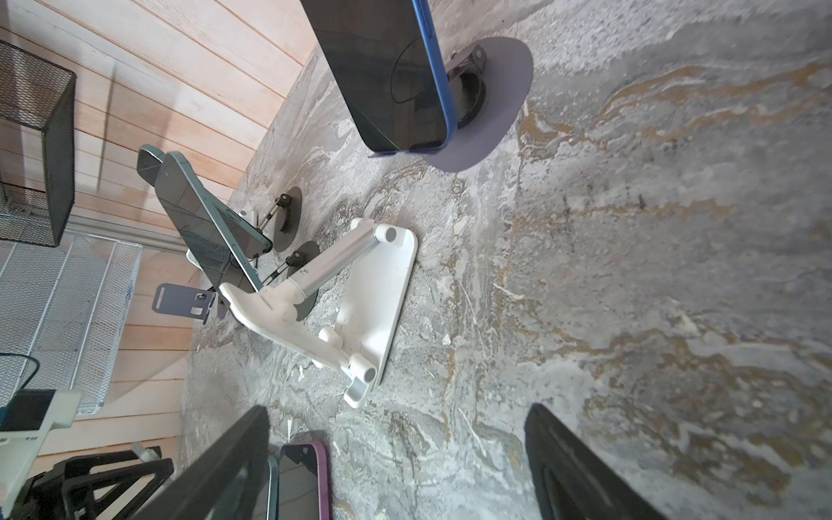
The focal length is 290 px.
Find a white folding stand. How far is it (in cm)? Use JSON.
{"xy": [351, 345], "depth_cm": 22.2}
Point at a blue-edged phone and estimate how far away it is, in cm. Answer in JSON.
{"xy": [377, 37], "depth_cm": 12.8}
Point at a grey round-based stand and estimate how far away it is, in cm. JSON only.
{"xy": [507, 73], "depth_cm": 17.4}
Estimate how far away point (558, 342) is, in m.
0.13
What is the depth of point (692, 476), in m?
0.09
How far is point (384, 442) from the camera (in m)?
0.19
